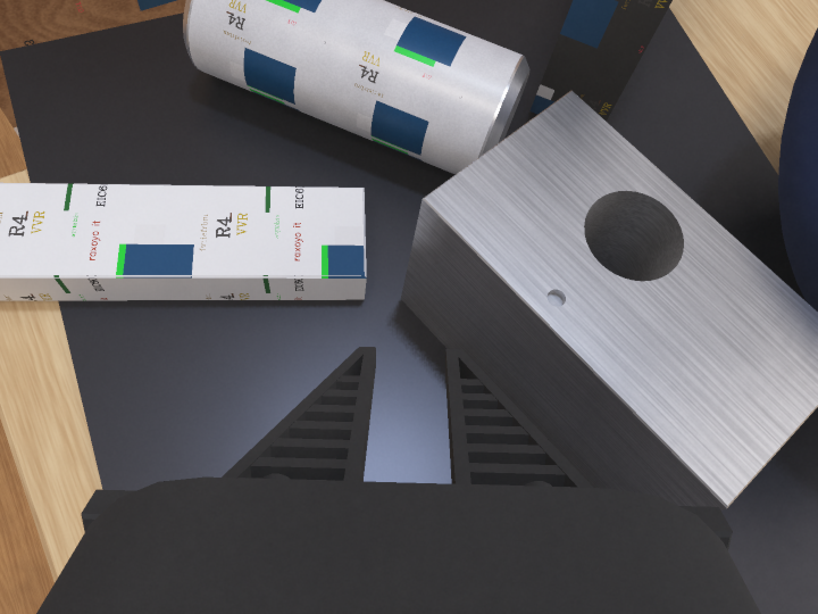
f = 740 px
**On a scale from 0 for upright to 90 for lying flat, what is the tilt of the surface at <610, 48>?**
Roughly 0 degrees.

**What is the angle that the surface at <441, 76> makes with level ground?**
Roughly 24 degrees.

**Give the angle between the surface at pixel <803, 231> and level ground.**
Roughly 68 degrees.

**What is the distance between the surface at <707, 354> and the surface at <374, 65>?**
Roughly 16 cm.

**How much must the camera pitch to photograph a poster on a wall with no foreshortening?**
Roughly 66 degrees.

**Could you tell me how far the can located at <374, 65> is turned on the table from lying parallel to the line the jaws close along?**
Roughly 21 degrees.

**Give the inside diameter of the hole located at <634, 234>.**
Roughly 3 cm.

